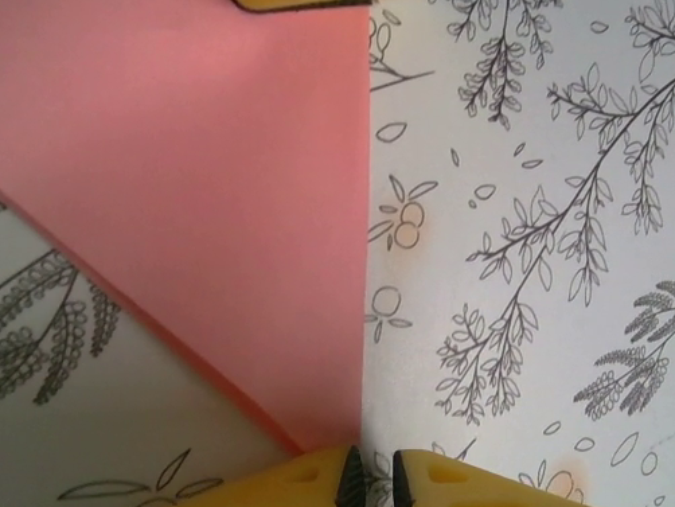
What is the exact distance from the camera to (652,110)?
0.412 ft

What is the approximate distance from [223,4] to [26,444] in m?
0.070

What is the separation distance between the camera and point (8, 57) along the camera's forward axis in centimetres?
7.2

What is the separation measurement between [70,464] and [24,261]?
0.029 metres

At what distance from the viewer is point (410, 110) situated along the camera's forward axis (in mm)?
97

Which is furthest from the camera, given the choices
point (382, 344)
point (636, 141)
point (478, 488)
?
point (636, 141)

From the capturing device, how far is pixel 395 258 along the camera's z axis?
9.6 centimetres

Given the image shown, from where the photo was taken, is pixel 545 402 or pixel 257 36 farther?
pixel 545 402

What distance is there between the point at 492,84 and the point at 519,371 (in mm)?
60

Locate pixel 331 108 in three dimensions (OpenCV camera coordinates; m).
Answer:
(-0.001, -0.025, 0.091)

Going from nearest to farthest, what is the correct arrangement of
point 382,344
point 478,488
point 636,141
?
point 478,488, point 382,344, point 636,141

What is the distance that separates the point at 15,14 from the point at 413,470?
0.084 metres

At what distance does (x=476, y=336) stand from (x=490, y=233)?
0.021 metres

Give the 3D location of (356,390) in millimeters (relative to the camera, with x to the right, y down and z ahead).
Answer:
(4, 25, 93)

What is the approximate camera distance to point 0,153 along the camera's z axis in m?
0.071

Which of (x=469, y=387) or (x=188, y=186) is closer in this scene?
(x=188, y=186)

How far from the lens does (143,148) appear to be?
0.078 metres

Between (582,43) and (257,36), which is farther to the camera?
(582,43)

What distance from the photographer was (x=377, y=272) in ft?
0.311

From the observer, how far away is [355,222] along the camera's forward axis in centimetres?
9.3

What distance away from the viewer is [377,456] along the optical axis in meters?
0.095

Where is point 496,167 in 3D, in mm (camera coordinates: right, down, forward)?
(32, -17, 106)

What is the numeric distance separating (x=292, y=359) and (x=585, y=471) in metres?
0.080
